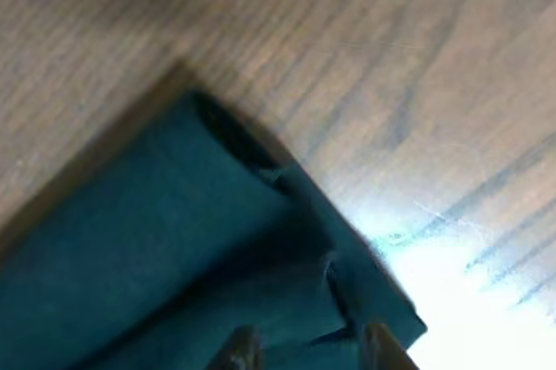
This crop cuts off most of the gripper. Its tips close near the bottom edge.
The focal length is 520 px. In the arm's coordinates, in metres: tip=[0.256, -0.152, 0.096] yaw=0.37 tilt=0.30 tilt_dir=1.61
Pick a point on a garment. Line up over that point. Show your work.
Garment: at (199, 245)
Going straight down, the gripper lands at: (279, 224)
Gap right in the picture ≈ -0.030 m
Gap up in the picture ≈ -0.009 m
Picture right, in the arm's axes = (cos(yaw), sin(yaw)) = (cos(0.37), sin(0.37)) = (0.932, 0.362)
Picture up, in the arm's axes = (-sin(yaw), cos(yaw)) = (-0.362, 0.932)
Move = gap right × picture right + gap up × picture up = -0.030 × (0.932, 0.362) + (-0.009) × (-0.362, 0.932) = (-0.025, -0.019) m
Target = tip + move = (0.256, -0.152) + (-0.025, -0.019) = (0.231, -0.171) m
Distance to move = √((-0.025)² + (-0.019)²) = 0.031 m
Lined up already (within 0.02 m)? 0.031 ≥ 0.02, so no
